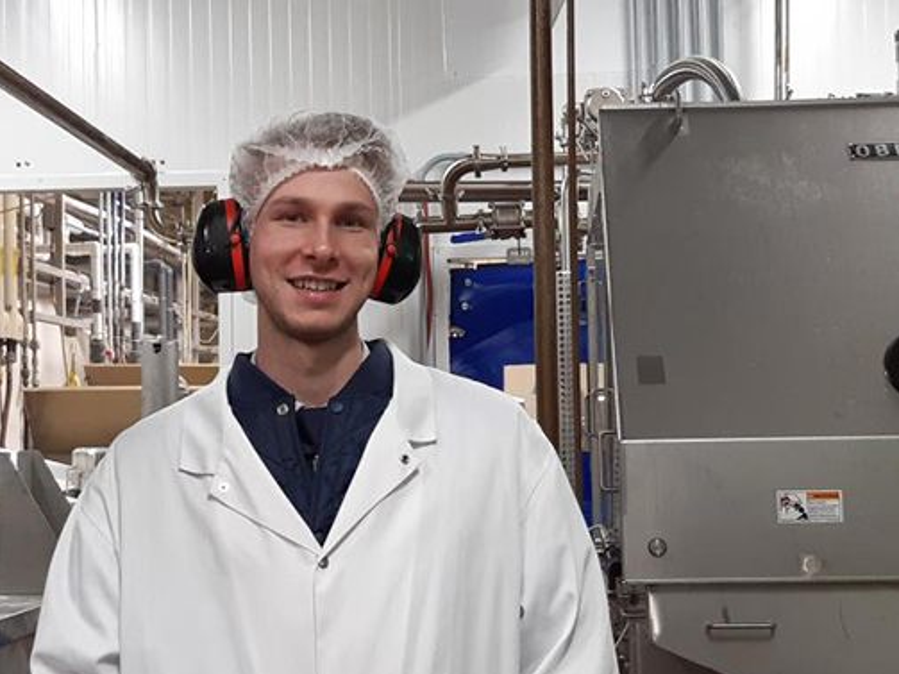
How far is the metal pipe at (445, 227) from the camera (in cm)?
336.7
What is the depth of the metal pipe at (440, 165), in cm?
389.6
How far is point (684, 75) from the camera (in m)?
2.246
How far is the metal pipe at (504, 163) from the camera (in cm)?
335.4
